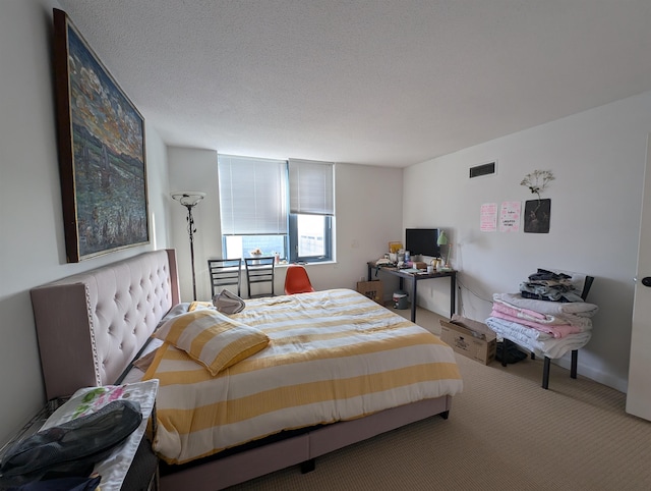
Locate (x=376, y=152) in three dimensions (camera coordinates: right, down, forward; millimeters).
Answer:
(723, -1310, 3533)

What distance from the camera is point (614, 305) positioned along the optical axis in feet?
7.10

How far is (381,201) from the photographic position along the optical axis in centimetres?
453

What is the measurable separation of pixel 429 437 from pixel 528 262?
7.06ft

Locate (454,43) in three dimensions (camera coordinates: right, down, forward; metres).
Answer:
(0.74, -1.15, 1.43)

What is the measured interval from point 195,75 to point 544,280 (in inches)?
131

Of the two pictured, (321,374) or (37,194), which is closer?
(37,194)

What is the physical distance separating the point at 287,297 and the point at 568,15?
2820mm

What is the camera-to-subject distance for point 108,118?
1.48 meters

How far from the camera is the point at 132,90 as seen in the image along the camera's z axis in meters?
1.88

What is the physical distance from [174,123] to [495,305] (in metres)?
3.78

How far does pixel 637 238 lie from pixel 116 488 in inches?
134

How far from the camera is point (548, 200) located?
2562mm

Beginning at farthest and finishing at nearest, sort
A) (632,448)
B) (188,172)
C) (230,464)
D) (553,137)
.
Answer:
(188,172), (553,137), (632,448), (230,464)

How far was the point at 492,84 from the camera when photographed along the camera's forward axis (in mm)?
1839

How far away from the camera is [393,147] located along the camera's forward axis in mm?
3295

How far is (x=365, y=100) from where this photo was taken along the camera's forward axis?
6.75 feet

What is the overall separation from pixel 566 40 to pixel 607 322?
2.31 meters

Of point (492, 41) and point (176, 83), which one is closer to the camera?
point (492, 41)

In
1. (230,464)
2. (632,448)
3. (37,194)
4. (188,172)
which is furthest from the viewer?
(188,172)

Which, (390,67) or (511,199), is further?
(511,199)

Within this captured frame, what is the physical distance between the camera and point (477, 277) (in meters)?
3.33

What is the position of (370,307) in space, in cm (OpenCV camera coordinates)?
(44, 60, 246)
